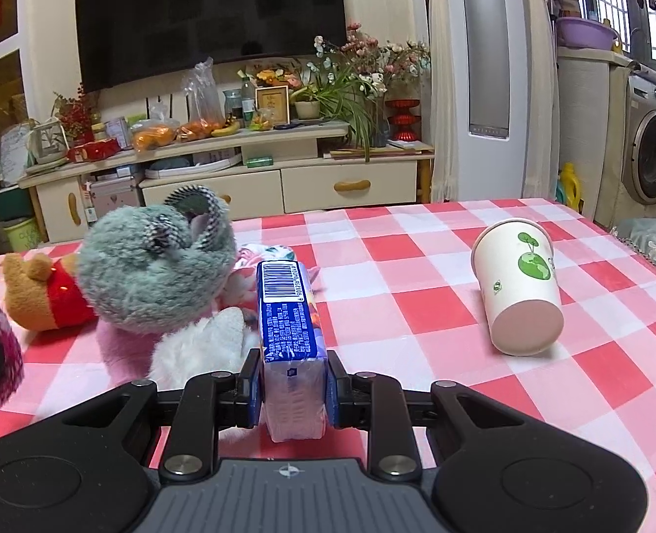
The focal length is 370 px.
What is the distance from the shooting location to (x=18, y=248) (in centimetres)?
119.8

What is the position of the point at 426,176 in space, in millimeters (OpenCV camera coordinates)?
(380, -342, 1342)

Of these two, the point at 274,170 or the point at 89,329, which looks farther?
the point at 274,170

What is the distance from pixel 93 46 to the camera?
1.068 metres

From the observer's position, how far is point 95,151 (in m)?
1.059

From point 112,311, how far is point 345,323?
0.160 m

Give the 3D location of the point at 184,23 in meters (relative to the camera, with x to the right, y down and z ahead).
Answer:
(-0.537, -0.958, 1.118)

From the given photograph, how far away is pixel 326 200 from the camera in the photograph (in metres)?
1.316

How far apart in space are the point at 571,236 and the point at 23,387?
1.893 ft

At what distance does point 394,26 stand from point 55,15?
1505 mm

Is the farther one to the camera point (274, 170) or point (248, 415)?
point (274, 170)

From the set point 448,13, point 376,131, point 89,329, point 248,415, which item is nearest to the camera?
point 248,415

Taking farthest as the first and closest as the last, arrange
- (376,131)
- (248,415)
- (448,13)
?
(376,131), (448,13), (248,415)

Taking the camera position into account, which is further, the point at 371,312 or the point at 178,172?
the point at 178,172

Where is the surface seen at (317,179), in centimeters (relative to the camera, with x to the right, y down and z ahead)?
(-3.5, -30.9, 127.5)

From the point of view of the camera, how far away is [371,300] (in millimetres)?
289

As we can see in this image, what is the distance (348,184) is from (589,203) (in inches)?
44.67

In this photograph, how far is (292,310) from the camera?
4.92 inches

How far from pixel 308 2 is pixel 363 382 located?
59.09 inches

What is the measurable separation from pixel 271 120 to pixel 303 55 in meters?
0.369

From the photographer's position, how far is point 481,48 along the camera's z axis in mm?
1035

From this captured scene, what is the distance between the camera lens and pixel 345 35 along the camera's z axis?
4.083ft

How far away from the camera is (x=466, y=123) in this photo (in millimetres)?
1192
